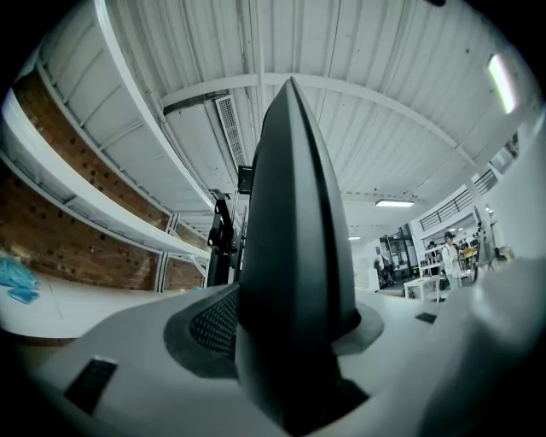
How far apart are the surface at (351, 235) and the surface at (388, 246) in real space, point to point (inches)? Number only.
105

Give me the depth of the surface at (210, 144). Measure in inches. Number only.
50

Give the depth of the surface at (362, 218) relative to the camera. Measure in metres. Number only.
3.70

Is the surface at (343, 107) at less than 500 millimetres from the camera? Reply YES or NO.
NO

